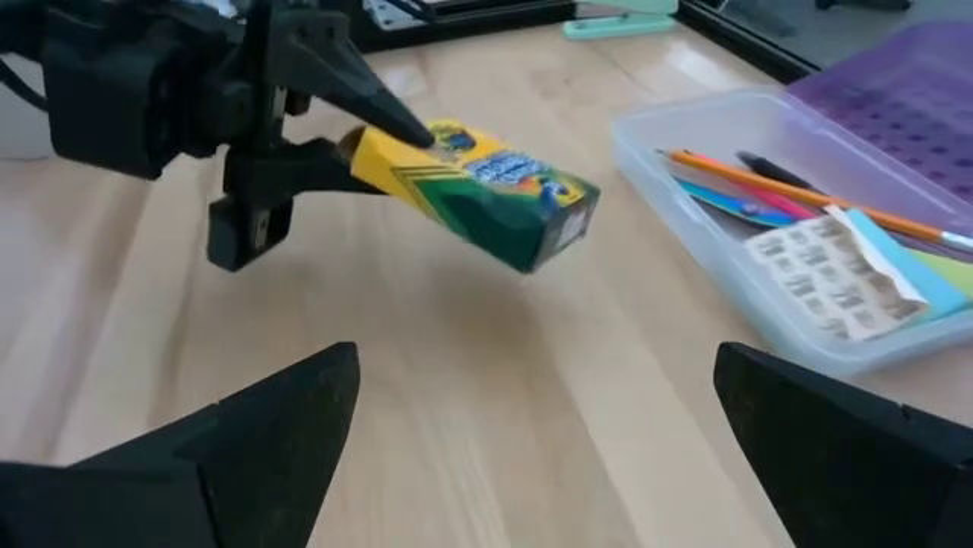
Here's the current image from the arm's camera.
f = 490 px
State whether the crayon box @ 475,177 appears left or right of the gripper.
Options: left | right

left

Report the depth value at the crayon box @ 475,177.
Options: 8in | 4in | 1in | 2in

8in

